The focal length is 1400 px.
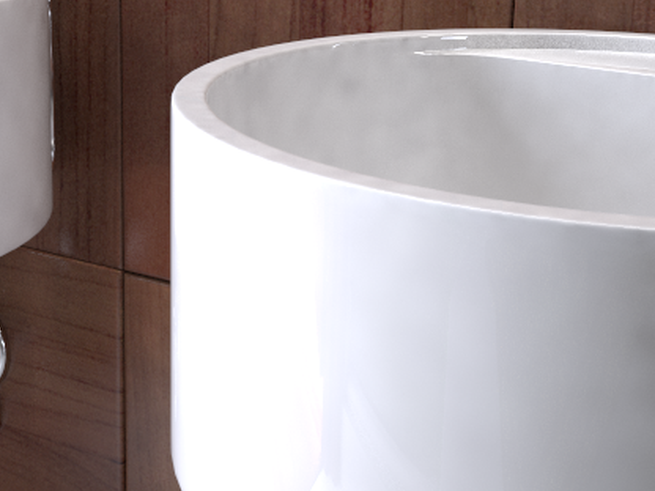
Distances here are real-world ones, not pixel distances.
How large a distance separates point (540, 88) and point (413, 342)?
348 mm

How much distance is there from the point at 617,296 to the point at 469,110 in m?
0.38

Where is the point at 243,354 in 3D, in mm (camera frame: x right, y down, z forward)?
(-32, 41, 529)

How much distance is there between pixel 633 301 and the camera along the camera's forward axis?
0.44m

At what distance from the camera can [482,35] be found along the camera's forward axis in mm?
799

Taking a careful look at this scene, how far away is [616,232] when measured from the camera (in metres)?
0.43

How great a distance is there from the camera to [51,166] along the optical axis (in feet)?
3.27

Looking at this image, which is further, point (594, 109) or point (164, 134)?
point (164, 134)

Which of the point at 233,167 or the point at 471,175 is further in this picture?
the point at 471,175

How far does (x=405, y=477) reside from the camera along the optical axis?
48 cm

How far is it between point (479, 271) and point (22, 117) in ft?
1.76

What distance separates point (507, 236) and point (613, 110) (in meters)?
0.34

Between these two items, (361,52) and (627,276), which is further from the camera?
(361,52)

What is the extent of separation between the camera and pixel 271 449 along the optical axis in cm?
52

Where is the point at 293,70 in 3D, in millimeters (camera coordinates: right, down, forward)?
(-18, -92, 730)

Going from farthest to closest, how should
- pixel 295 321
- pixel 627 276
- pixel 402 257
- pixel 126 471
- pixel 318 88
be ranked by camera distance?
pixel 126 471, pixel 318 88, pixel 295 321, pixel 402 257, pixel 627 276

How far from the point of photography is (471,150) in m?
0.81

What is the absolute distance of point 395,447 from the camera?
48 centimetres

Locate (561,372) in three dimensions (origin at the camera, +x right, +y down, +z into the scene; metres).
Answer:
(0.07, 0.04, 0.45)

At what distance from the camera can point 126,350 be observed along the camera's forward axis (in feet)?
3.64

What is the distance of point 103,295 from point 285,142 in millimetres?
411

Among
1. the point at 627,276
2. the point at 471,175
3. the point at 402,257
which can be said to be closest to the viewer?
the point at 627,276

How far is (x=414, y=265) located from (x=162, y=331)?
2.12 feet
